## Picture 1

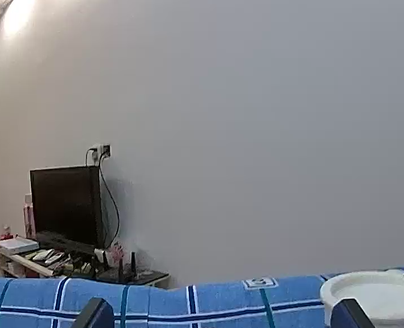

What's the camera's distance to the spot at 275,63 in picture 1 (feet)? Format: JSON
{"estimate_ft": 4.3}
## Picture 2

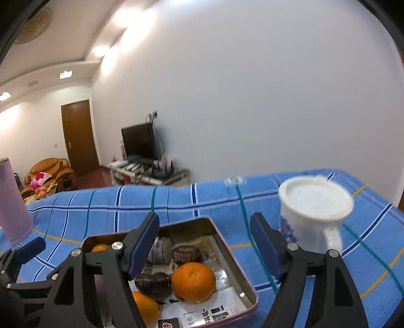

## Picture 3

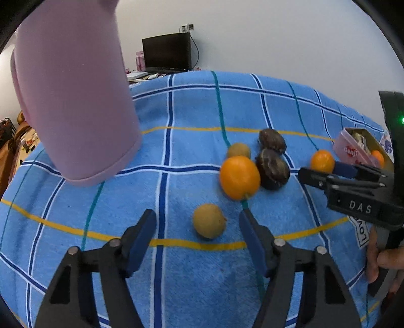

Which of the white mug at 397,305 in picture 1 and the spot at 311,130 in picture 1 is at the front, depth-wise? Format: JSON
{"estimate": "white mug at 397,305 in picture 1"}
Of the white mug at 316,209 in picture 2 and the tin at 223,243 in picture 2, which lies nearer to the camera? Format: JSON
{"estimate": "white mug"}
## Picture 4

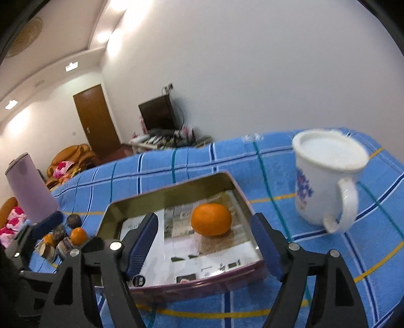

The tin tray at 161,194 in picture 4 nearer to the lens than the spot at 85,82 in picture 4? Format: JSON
{"estimate": true}
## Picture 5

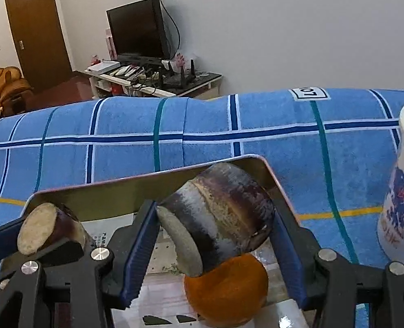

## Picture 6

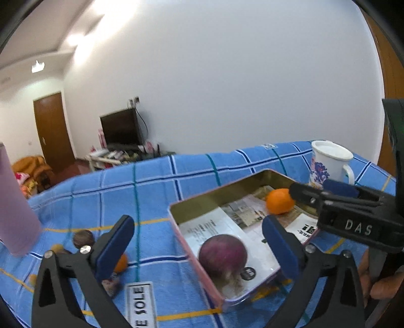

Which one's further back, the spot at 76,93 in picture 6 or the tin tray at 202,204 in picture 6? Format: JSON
{"estimate": "spot at 76,93 in picture 6"}
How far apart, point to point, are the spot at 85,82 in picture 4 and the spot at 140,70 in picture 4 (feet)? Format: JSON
{"estimate_ft": 9.0}
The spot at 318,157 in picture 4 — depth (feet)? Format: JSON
{"estimate_ft": 0.4}
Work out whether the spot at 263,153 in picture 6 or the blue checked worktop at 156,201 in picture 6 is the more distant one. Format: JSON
{"estimate": "spot at 263,153 in picture 6"}
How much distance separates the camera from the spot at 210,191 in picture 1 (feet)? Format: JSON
{"estimate_ft": 4.9}
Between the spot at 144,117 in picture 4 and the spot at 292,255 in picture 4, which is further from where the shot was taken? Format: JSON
{"estimate": "spot at 144,117 in picture 4"}
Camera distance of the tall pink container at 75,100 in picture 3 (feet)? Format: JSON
{"estimate_ft": 0.3}
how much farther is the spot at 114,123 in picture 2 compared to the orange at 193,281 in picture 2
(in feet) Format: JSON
{"estimate_ft": 7.6}
